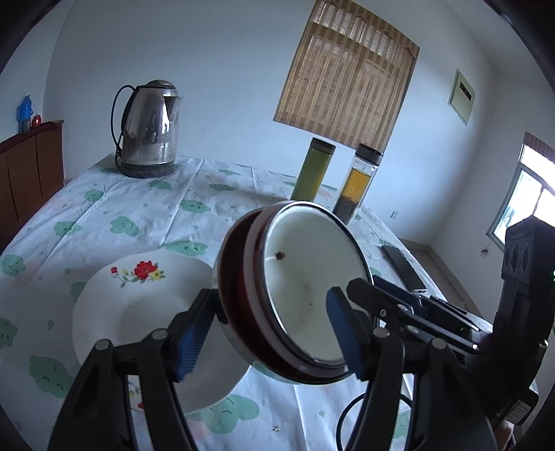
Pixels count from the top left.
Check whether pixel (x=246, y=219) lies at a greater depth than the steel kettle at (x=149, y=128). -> No
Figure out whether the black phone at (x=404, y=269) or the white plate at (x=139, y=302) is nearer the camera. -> white plate
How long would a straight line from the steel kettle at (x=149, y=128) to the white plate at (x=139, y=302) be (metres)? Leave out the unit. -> 0.424
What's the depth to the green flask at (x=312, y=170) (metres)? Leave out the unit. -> 0.476
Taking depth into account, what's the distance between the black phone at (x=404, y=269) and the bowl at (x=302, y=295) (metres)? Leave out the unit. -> 0.416
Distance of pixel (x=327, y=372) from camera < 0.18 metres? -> Yes
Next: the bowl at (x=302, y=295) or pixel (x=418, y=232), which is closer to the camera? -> bowl at (x=302, y=295)
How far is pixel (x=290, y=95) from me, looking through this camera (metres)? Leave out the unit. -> 1.487
